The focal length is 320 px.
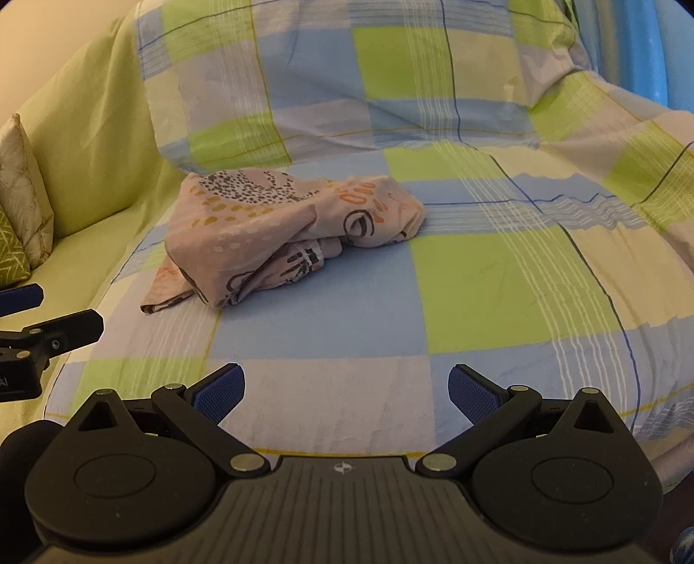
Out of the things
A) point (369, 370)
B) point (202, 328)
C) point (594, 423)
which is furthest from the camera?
point (202, 328)

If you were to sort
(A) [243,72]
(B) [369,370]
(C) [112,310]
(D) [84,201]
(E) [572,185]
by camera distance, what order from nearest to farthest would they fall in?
(B) [369,370]
(C) [112,310]
(E) [572,185]
(A) [243,72]
(D) [84,201]

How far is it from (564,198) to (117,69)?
815 mm

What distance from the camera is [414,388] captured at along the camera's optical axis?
0.650ft

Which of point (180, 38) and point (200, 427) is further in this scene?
point (180, 38)

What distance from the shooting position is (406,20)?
42.0 centimetres

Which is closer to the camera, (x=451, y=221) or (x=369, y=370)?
(x=369, y=370)

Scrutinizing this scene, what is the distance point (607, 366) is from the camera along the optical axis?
174mm

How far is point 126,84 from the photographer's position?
0.445m

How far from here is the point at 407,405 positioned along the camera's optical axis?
0.189m

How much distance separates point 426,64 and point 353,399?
1.873 ft

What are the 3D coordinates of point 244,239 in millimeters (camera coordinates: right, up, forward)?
(-79, 43, 251)

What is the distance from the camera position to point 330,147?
54.4 centimetres

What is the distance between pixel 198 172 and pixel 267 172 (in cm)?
32.2

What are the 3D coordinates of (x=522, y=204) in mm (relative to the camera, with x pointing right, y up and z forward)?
(217, 109, 346)

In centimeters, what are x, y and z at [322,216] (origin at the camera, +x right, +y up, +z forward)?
(-1.8, 6.6, 27.5)

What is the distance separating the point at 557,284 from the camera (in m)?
0.242

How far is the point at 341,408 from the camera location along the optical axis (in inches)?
7.63

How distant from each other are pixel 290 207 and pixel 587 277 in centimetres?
27.7

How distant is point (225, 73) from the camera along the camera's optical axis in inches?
17.45

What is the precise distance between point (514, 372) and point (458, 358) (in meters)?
0.040

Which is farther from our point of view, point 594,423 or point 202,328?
point 202,328

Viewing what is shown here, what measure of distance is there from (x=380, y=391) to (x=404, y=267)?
126 millimetres
